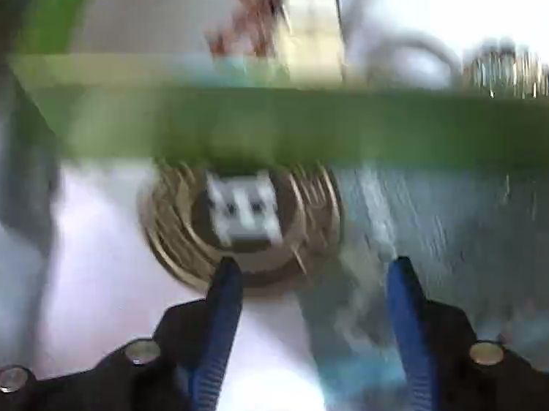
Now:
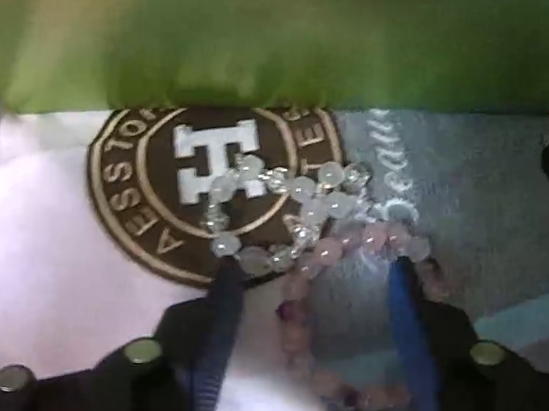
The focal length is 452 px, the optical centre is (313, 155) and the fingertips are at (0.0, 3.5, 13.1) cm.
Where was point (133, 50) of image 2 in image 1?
[176, 121]
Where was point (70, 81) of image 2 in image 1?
[124, 137]
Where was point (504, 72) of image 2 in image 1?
[472, 145]
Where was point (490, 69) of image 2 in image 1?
[460, 143]
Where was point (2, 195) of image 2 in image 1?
[69, 229]
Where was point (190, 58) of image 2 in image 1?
[220, 128]
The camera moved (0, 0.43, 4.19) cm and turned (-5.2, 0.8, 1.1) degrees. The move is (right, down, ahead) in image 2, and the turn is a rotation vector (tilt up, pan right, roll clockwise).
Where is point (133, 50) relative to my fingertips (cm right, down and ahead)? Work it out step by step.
In image 1: (176, 121)
Lens distortion: too large to triangulate
Estimated depth ≈ 11.4 cm
Right of the camera ≈ -4.9 cm
Down from the camera ≈ -2.9 cm
From the fingertips = (right, down, depth) - fingertips = (-4.9, -2.9, 11.4) - (0.0, 3.5, 13.1) = (-4.9, -6.4, -1.7) cm
Is that point where the fingertips would close? no
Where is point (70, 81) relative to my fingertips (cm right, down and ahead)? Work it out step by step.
In image 1: (124, 137)
Lens distortion: too large to triangulate
Estimated depth ≈ 12.4 cm
Right of the camera ≈ -7.5 cm
Down from the camera ≈ -2.3 cm
From the fingertips = (right, down, depth) - fingertips = (-7.5, -2.3, 12.4) - (0.0, 3.5, 13.1) = (-7.5, -5.8, -0.7) cm
Is that point where the fingertips would close? no
